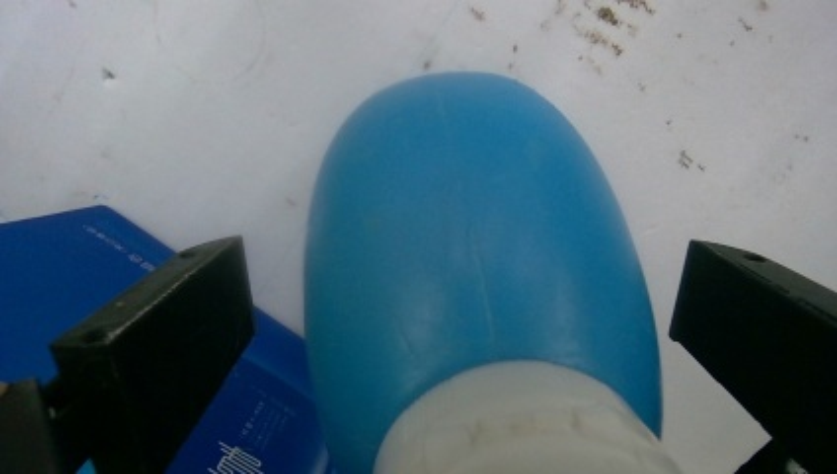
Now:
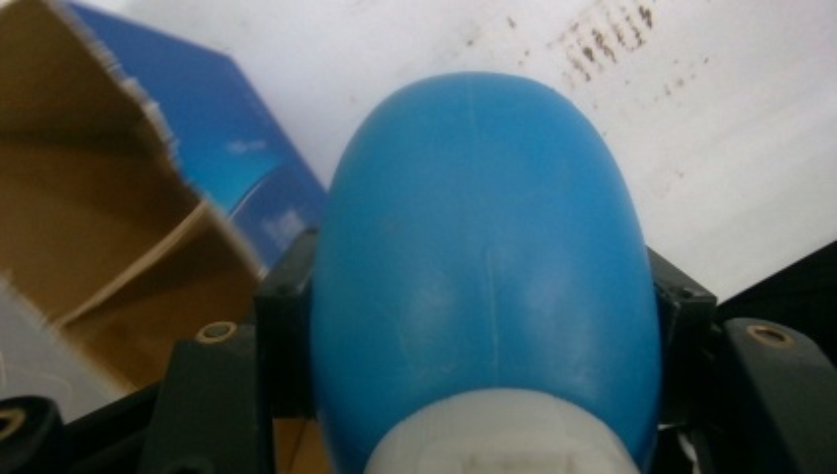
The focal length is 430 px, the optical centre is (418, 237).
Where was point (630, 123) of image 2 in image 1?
[701, 93]
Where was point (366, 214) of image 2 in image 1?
moved
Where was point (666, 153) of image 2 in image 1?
[769, 116]
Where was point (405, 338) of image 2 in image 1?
moved
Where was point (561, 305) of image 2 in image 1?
moved
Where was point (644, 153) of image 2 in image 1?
[736, 128]
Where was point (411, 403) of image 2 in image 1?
on the gripper
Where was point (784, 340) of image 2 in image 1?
on the gripper
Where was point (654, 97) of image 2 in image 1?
[725, 44]
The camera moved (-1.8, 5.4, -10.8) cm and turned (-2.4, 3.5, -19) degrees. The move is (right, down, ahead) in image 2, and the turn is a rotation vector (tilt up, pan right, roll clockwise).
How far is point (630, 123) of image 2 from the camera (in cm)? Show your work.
Match in image 1: (701, 93)
Lens distortion: small
Corrected for the turn = (701, 93) rotated by (2.4, -3.5, 19) degrees = (701, 173)
Parallax in x = 701 - 630 = 71 px
Pixels from centre = 701 - 418 = 283 px
Depth = (focal length * move right - pixels from centre * move ahead) / parallax = (430 * (-1.8) - 283 * (-10.8)) / 71 = (-774 - (-3056.4)) / 71 = 2282.4 / 71 = 32.1 cm
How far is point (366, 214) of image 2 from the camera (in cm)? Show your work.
Match in image 1: it moved, so can't triangulate
Depth: about 7.5 cm
